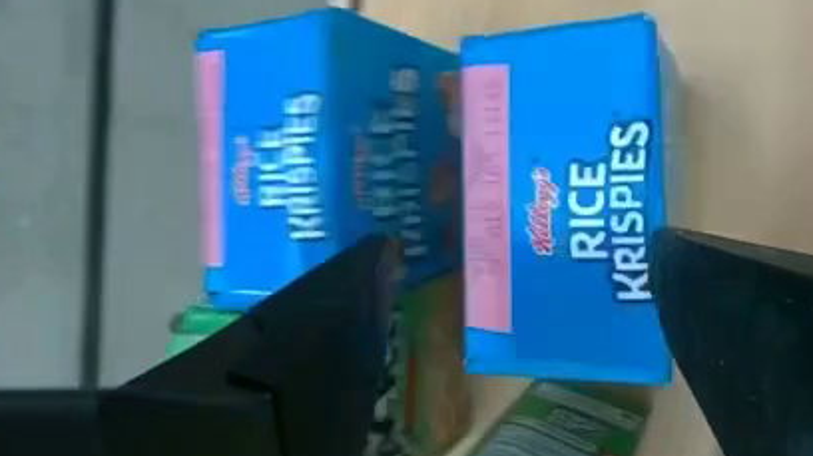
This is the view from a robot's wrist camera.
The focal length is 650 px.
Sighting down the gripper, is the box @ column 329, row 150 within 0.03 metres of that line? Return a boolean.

False

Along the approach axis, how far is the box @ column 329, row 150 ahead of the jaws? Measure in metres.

Roughly 0.047 metres.

